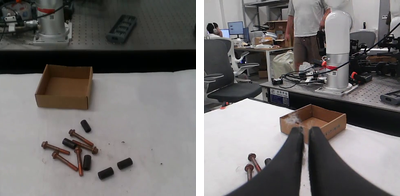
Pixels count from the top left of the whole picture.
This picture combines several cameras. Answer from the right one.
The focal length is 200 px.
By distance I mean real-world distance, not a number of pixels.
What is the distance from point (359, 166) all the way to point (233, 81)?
7.261ft

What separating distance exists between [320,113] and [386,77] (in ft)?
1.759

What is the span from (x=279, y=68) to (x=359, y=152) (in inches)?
122.11

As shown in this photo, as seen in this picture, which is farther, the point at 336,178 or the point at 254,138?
the point at 254,138

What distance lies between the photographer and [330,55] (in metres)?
0.825

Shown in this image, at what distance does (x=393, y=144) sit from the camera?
0.553m

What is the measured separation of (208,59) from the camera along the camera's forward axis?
83.65 inches

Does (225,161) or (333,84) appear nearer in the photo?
(225,161)

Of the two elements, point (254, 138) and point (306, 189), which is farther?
point (254, 138)

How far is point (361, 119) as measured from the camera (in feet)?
2.459

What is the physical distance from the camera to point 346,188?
6.7 centimetres

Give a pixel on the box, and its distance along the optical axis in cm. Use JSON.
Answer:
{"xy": [333, 125], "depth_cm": 60.4}

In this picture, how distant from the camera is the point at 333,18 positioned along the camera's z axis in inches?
29.90

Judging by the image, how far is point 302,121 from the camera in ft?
2.336

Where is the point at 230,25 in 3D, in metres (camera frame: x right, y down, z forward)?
(-1.532, -1.551, 4.295)

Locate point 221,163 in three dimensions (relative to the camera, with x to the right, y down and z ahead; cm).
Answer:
(-20.1, 16.2, 51.4)

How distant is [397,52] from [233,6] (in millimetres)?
4338

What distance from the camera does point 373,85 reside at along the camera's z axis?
3.035 ft
